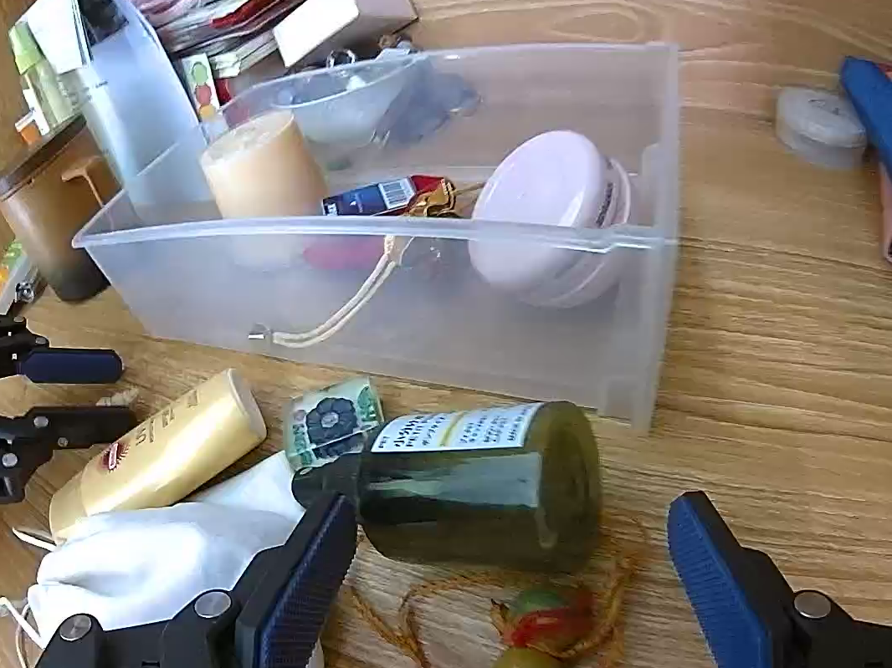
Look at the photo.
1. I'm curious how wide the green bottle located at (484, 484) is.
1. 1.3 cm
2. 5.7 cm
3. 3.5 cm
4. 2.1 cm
3
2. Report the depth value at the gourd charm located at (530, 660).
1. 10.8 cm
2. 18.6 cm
1
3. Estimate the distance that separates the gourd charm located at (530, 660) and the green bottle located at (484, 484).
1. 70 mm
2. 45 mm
2
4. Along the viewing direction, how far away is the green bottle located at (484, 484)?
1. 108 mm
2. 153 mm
1
